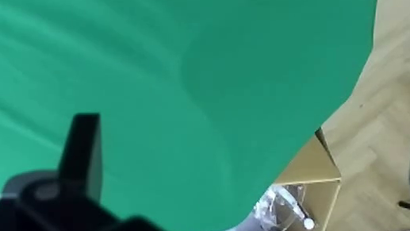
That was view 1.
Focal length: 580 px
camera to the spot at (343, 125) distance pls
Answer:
about 214 centimeters
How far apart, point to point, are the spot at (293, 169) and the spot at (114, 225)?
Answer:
about 138 centimeters
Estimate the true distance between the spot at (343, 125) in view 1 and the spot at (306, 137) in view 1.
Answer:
about 123 centimeters
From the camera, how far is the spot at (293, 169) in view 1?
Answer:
about 146 centimeters
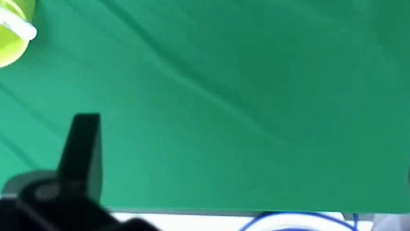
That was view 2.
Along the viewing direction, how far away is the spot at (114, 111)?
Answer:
about 73 centimeters
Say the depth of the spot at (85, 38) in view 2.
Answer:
about 66 centimeters
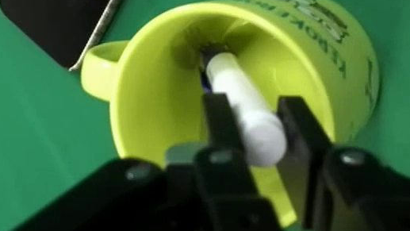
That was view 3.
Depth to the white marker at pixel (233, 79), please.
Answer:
about 19 centimeters
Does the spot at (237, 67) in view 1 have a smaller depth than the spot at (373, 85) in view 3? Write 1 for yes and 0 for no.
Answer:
0
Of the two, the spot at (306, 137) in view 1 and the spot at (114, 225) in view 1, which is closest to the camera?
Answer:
the spot at (114, 225) in view 1
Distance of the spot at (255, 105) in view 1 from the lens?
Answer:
about 87 centimeters
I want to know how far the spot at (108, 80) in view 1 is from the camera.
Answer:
about 77 centimeters
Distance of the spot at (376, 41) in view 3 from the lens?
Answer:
about 27 centimeters
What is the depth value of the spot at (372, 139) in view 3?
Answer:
about 28 centimeters
